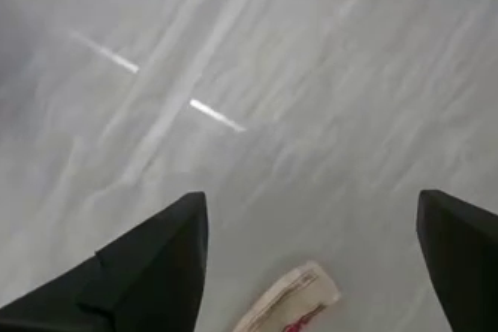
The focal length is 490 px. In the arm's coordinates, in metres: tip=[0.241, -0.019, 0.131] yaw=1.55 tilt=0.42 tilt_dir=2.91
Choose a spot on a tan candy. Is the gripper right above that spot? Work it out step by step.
Tan candy: pixel (274, 325)
Going straight down, the gripper lands at: (262, 190)
Error right in the image ≈ 0.003 m
Error up in the image ≈ -0.063 m
Image right, in the arm's axes = (cos(yaw), sin(yaw)) = (cos(1.55), sin(1.55)) = (0.021, 1.000)
Image up, in the arm's axes = (-sin(yaw), cos(yaw)) = (-1.000, 0.021)
Move = error right × image right + error up × image up = 0.003 × (0.021, 1.000) + (-0.063) × (-1.000, 0.021) = (0.063, 0.002) m
Goal = tip + move = (0.241, -0.019) + (0.063, 0.002) = (0.304, -0.017) m
Distance to move = √(0.063² + 0.002²) = 0.063 m
Lined up (within 0.02 m)? 0.063 ≥ 0.02, so no
